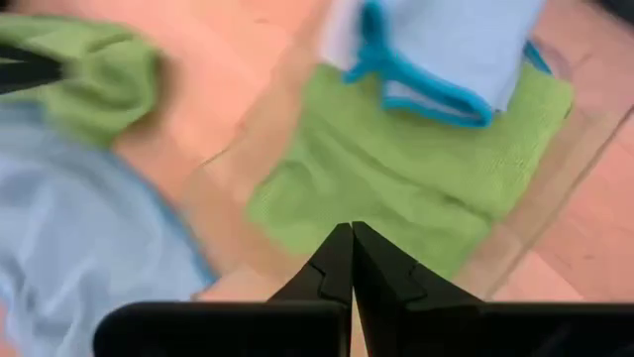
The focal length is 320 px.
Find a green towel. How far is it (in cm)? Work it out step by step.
Pixel: (388, 169)
Edges: (304, 105), (510, 208)
Apparent size = √((510 − 304)² + (208 − 105)²) = 230 px
Real size ≈ 14.4 cm
Depth = focal length × real size / apparent size = 320 × 14.4 / 230 = 20.0 cm
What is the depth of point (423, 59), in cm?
15.8
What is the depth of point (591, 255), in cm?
21.9
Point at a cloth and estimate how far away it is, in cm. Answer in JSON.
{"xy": [100, 252], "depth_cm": 30.1}
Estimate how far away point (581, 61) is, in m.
0.22
